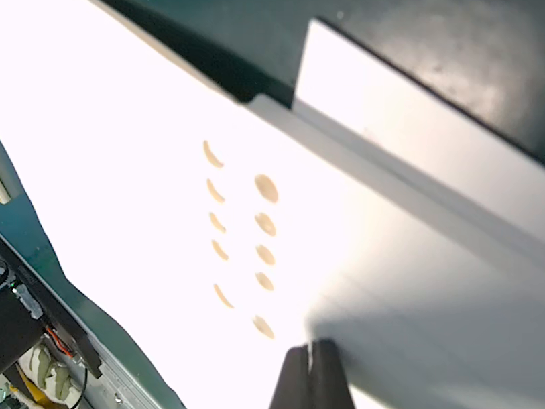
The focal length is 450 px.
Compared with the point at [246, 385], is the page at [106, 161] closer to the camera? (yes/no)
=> yes
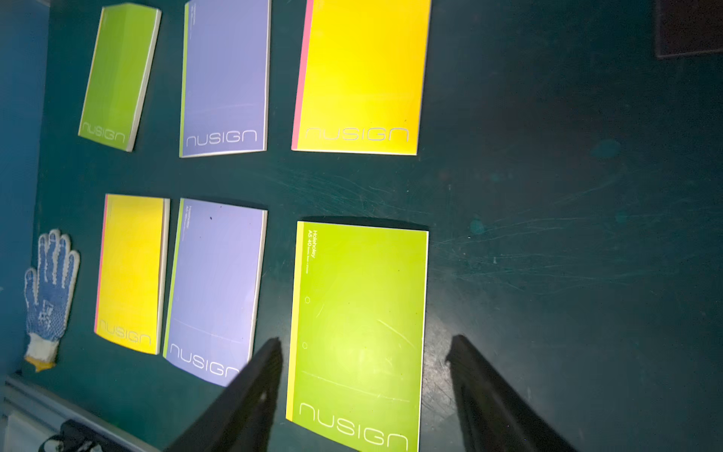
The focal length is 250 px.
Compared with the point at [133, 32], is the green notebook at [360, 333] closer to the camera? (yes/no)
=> yes
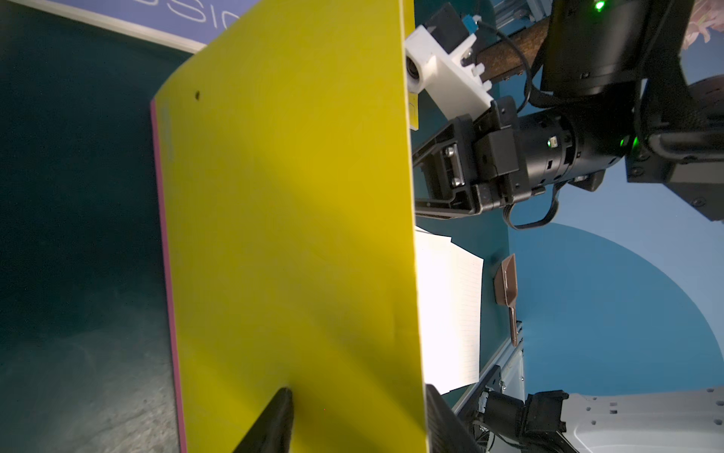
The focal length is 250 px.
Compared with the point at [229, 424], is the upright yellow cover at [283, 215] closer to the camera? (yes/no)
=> yes
